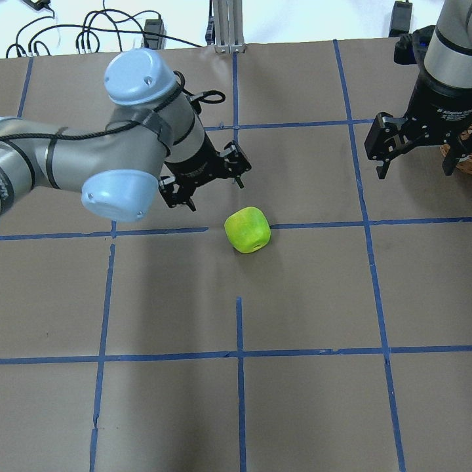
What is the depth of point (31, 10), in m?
1.290
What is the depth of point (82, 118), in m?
1.017
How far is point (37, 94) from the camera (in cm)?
104.9
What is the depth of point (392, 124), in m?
0.559
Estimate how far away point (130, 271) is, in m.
0.865
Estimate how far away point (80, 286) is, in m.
0.856
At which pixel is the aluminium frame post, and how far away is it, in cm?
(229, 34), 102.1 cm
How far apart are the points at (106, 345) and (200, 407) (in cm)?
19.8
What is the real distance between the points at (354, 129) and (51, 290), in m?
0.685
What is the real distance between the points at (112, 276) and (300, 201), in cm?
39.0
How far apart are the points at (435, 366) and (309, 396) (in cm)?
21.8
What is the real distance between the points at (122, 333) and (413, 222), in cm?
57.6
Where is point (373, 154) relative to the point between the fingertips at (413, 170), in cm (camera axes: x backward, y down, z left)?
4.9, -1.4, 7.1
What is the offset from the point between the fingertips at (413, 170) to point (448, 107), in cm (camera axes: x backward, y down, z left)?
14.4, -4.9, 2.0
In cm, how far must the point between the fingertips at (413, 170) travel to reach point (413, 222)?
25.4
